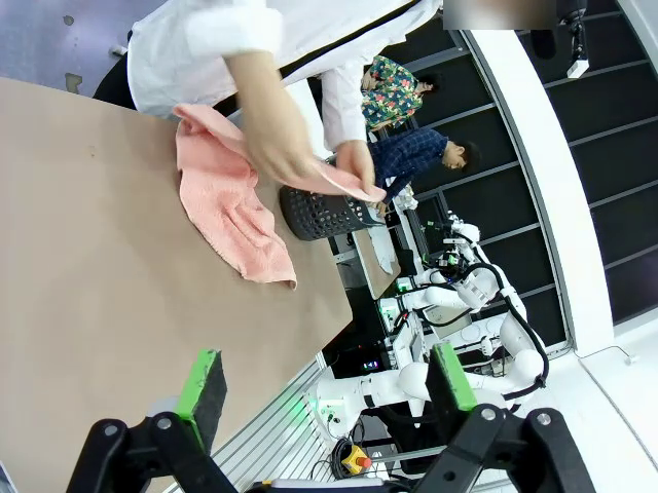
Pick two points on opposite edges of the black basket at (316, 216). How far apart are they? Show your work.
Physical size ≈ 26.0 cm
Edges: (281, 210), (372, 226)
Size in the image = √((372 − 281)² + (226 − 210)²) = 92 px
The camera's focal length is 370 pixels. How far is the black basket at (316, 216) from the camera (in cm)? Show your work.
Distance = focal length × physical size / size in the image = 370 × 26.0 / 92 = 104.6 cm
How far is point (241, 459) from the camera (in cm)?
75.4
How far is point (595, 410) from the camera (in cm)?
283.5
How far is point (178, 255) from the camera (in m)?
0.599
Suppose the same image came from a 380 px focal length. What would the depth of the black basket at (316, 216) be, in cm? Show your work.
Distance = focal length × physical size / size in the image = 380 × 26.0 / 92 = 107.4 cm
